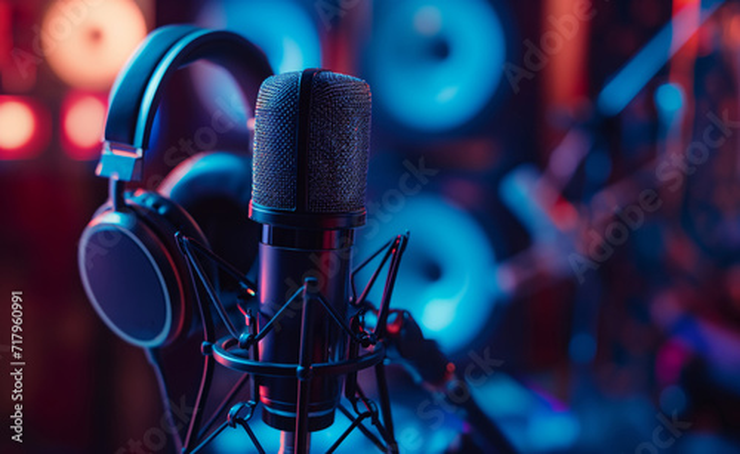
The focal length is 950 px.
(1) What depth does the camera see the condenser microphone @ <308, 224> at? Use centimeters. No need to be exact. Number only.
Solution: 49
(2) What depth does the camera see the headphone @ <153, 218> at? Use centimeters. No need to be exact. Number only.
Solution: 54
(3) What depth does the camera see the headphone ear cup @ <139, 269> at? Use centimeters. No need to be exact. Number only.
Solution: 54
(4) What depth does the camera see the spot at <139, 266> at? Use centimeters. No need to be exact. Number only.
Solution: 54
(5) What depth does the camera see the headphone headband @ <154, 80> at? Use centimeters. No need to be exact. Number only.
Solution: 53
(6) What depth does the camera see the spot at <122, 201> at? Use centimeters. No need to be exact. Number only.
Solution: 55
